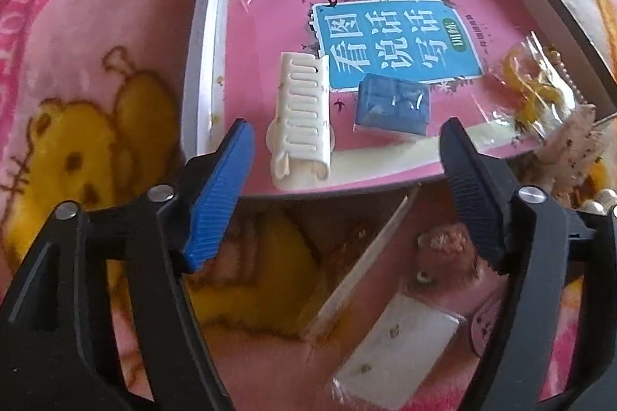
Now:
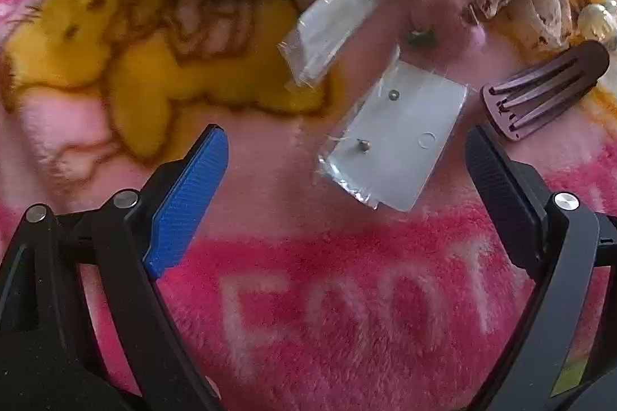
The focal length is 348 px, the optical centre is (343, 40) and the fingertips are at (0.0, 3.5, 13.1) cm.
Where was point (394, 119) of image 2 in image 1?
[393, 351]
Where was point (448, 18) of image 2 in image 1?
[452, 271]
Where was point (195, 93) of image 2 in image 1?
[212, 318]
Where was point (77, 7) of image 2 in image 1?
[69, 191]
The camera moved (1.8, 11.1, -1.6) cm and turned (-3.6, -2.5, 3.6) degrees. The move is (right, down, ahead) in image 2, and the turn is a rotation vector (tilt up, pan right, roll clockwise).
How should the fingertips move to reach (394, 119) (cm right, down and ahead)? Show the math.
In image 1: (393, 351)
Lens distortion: too large to triangulate
Depth by eye ≈ 14.4 cm
Right of the camera ≈ 2.2 cm
Down from the camera ≈ 3.4 cm
Offset = (right, down, depth) − fingertips = (2.2, 3.4, 14.4) − (0.0, 3.5, 13.1) = (2.2, -0.1, 1.3) cm
If I closed now, would that point be between the fingertips? maybe
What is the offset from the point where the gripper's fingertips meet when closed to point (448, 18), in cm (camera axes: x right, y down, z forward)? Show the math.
In image 1: (452, 271)
Lens distortion: too large to triangulate
Depth by eye ≈ 15.3 cm
Right of the camera ≈ 4.8 cm
Down from the camera ≈ -1.0 cm
Offset = (right, down, depth) − fingertips = (4.8, -1.0, 15.3) − (0.0, 3.5, 13.1) = (4.8, -4.5, 2.2) cm
If I closed now, would that point be between the fingertips? no
